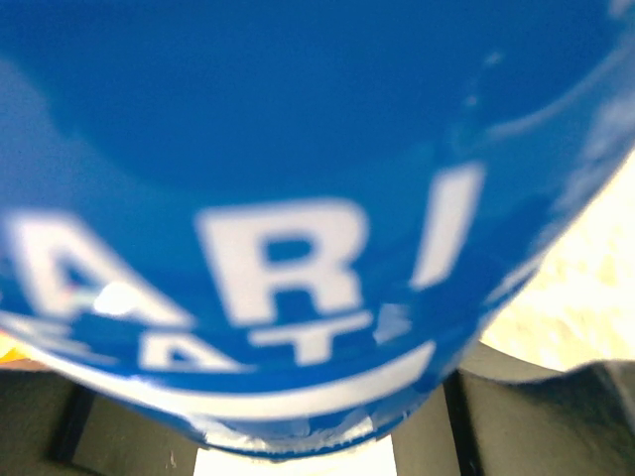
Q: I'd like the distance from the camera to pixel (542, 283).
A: Estimated at 261 mm.
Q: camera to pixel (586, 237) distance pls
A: I'd say 261 mm.
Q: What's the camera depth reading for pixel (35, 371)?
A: Roughly 51 mm from the viewpoint.
